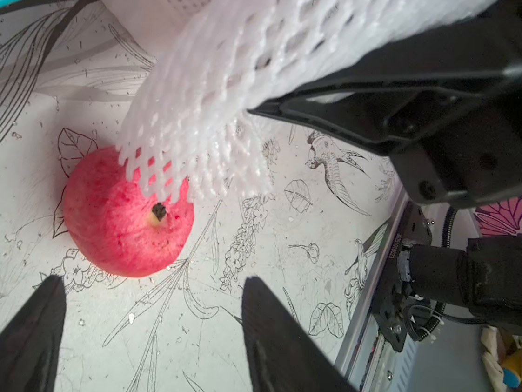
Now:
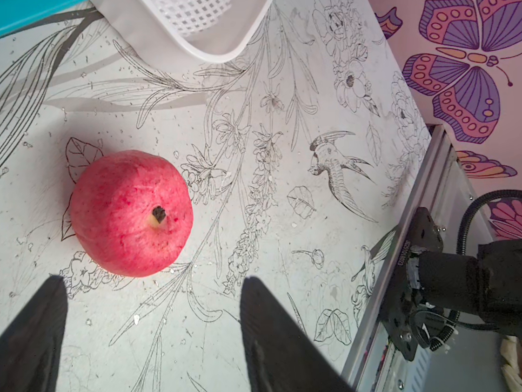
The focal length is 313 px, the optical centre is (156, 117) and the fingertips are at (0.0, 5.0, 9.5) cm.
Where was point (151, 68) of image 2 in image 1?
[149, 56]
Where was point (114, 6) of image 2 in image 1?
out of view
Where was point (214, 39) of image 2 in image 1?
[215, 26]
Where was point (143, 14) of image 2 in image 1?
out of view
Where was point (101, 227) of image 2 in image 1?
[98, 225]
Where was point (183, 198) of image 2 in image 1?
[185, 194]
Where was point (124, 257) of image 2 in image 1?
[123, 257]
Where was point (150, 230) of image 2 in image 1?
[149, 228]
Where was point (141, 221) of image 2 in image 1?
[141, 219]
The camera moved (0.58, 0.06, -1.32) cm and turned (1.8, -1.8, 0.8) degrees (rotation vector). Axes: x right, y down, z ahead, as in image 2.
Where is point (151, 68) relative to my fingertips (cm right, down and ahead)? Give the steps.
In image 1: (149, 56)
Lens distortion: small
Without the rotation = (149, 56) rotated by (-1.8, 1.8, -0.8) degrees = (158, 66)
Shift in x = 158 - 151 = 7 px, too small to triangulate
Depth ~ 27.8 cm
Right of the camera ~ -0.4 cm
Down from the camera ~ -4.0 cm
From the fingertips = (right, down, depth) - fingertips = (-0.4, -4.0, 27.8) - (0.0, 5.0, 9.5) = (-0.4, -9.0, 18.3) cm
If I closed now, would that point be between the fingertips? no
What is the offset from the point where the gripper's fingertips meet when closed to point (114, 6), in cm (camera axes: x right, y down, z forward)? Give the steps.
In image 1: out of view, so can't triangulate
Depth ~ 23.3 cm
Right of the camera ~ -3.1 cm
Down from the camera ~ -7.7 cm
From the fingertips = (right, down, depth) - fingertips = (-3.1, -7.7, 23.3) - (0.0, 5.0, 9.5) = (-3.1, -12.7, 13.8) cm
If I closed now, would that point be between the fingertips? no
